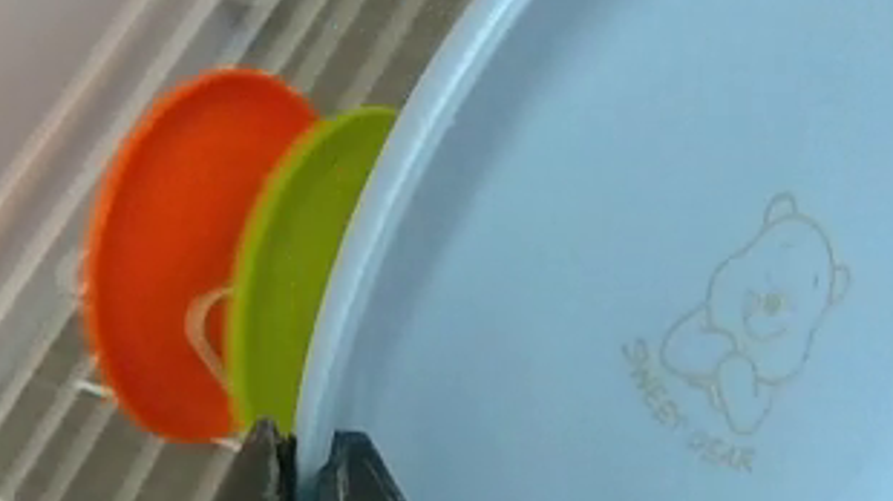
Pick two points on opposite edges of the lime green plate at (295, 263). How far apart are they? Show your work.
Actual size ≈ 11.4 cm
Edges: (239, 422), (340, 113)
Size in pixels = sqrt((340 - 239)^2 + (422 - 113)^2) = 325 px
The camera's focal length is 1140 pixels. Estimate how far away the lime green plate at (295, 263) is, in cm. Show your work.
Depth = focal length * actual size / size in pixels = 1140 * 11.4 / 325 = 40.0 cm
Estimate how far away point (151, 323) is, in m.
0.429
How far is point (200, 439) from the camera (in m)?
0.450
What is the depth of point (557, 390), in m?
0.175
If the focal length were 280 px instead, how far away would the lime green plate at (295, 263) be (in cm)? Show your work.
Depth = focal length * actual size / size in pixels = 280 * 11.4 / 325 = 9.8 cm
